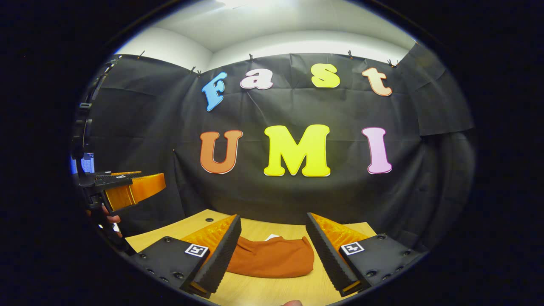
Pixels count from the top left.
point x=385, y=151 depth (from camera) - 24.2 inches
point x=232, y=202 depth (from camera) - 32.1 inches
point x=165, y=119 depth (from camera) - 29.8 inches
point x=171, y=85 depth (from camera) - 28.8 inches
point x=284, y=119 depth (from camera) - 30.0 inches
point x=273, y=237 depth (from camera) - 22.8 inches
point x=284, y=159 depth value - 28.9 inches
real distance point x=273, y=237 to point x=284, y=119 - 28.9 inches
